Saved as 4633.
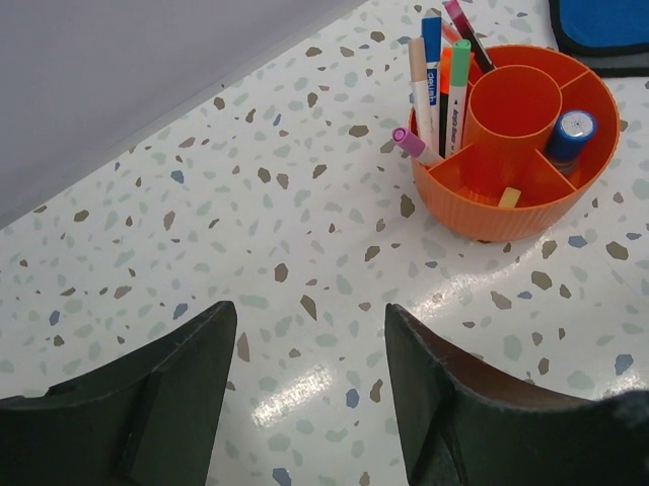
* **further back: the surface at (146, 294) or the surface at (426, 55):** surface at (146, 294)
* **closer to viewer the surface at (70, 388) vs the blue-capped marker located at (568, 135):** surface at (70, 388)
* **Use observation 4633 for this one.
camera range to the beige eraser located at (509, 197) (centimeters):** 32.6
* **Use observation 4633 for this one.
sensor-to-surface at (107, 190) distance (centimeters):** 45.8
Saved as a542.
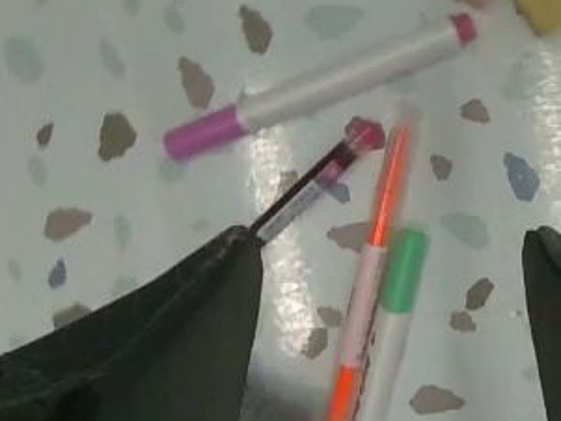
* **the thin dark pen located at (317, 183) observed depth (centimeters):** 27.8
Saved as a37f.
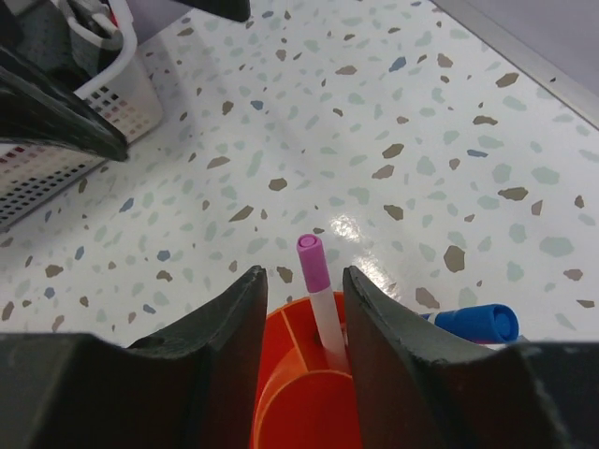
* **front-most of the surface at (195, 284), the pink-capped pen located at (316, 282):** pink-capped pen located at (316, 282)
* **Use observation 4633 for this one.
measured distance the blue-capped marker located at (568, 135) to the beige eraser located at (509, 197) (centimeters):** 6.2
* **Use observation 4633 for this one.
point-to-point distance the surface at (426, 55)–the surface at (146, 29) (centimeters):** 30.3
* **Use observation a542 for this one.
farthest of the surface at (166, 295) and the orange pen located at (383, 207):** orange pen located at (383, 207)
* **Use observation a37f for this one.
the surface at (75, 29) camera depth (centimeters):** 32.1
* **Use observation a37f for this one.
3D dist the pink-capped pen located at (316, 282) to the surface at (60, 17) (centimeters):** 40.8
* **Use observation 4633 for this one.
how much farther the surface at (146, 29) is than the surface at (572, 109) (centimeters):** 9.6
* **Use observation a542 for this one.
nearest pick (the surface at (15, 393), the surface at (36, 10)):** surface at (15, 393)
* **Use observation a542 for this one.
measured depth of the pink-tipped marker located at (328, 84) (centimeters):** 27.2
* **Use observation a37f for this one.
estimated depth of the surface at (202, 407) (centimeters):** 6.3
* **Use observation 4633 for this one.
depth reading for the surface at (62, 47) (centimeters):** 38.6
